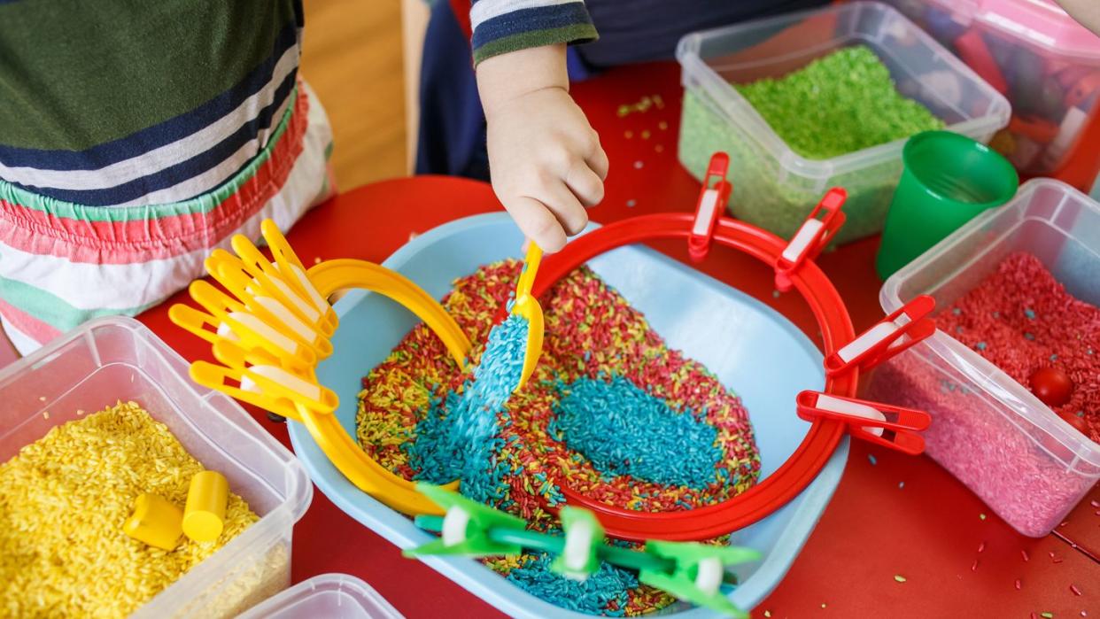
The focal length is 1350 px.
<question>Which is of larger size, the red clothespin seen at (869, 420) or the yellow block seen at (205, 506)? Reply in plain English.</question>
<answer>Between the yellow block seen at (205, 506) and the red clothespin seen at (869, 420), the bigger item is the red clothespin.</answer>
<question>Does the red plastic ring seen at (817, 429) have a width larger than 10 cm? (yes/no)</question>
<answer>Yes</answer>
<question>How far does the green plastic cup seen at (941, 194) lie from the point of view of this shot? Round it. Reply in plain English.</question>
<answer>The estimated depth of the green plastic cup seen at (941, 194) from the camera is 83 cm.</answer>
<question>What is the longest measurement of the green plastic cup seen at (941, 194)? Round it. Reply in plain English.</question>
<answer>At its longest, the green plastic cup seen at (941, 194) measures roughly 11 cm.</answer>
